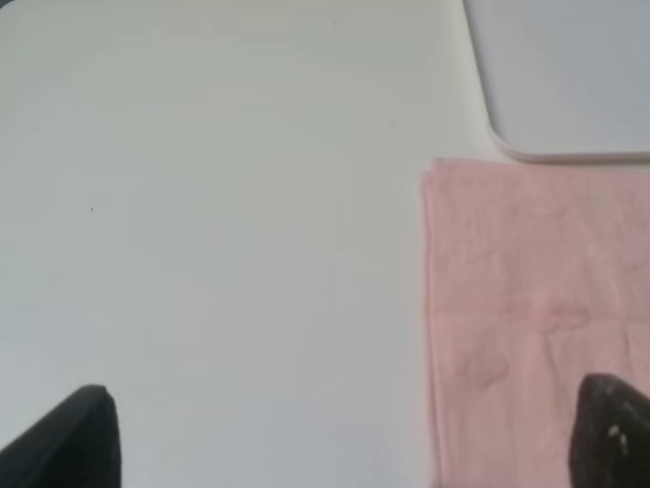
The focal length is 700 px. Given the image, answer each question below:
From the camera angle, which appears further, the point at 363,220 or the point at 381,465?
the point at 363,220

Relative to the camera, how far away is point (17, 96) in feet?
1.809

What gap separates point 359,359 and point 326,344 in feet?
0.071

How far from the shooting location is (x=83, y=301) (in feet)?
1.434

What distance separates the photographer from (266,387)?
0.405 metres

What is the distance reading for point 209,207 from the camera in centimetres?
48.7

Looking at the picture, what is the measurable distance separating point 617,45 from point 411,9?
180 millimetres

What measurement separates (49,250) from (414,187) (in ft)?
0.829

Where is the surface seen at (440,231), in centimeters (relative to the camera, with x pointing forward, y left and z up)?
(47.6, -7.8, 0.8)

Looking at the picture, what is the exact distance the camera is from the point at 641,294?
0.446 m

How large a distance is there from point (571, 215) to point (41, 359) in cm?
35.4

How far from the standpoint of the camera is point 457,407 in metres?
0.395

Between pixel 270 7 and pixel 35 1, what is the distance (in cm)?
21.0

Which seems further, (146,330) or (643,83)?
(643,83)

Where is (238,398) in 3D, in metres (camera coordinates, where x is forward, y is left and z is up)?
(0.400, 0.049, -0.087)

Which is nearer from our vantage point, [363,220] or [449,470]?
[449,470]

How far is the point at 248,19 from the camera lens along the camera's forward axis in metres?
0.623

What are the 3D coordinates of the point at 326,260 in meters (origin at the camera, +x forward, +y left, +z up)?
(0.462, -0.001, -0.011)

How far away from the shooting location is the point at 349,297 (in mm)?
444

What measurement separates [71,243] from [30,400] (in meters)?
0.112

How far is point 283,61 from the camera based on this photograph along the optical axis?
23.16 inches
